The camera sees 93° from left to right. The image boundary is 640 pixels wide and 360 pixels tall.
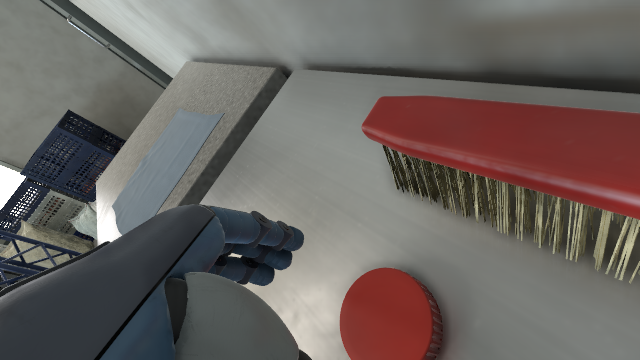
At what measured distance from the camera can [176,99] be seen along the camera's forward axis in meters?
0.77

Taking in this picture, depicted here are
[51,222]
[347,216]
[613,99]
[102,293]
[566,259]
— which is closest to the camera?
[102,293]

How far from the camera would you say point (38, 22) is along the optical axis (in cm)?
314.6

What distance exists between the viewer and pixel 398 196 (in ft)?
0.72

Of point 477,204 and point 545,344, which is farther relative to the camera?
point 477,204

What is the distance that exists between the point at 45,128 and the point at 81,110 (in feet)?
1.33

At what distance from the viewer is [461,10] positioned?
0.642ft

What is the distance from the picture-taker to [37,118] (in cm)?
337.2

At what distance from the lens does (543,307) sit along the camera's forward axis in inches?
5.59

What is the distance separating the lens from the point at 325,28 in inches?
12.33

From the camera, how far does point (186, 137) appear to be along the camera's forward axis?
0.58 metres

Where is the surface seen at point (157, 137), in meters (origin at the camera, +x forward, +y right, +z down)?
(0.709, -0.378, -0.099)

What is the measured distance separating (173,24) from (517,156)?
0.77m

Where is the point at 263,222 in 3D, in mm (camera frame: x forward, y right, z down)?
(151, -28, 21)

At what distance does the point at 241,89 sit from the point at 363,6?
322mm

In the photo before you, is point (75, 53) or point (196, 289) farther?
point (75, 53)

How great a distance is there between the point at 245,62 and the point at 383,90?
40.5 cm

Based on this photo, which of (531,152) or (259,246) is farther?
(259,246)

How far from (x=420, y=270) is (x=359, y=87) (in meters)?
0.20

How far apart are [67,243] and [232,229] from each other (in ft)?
12.57

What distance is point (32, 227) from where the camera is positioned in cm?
285.3

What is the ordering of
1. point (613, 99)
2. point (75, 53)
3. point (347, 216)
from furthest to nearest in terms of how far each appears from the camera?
point (75, 53) > point (347, 216) > point (613, 99)

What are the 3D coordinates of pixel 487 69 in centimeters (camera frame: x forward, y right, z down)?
(22.8, 12.5, -8.3)
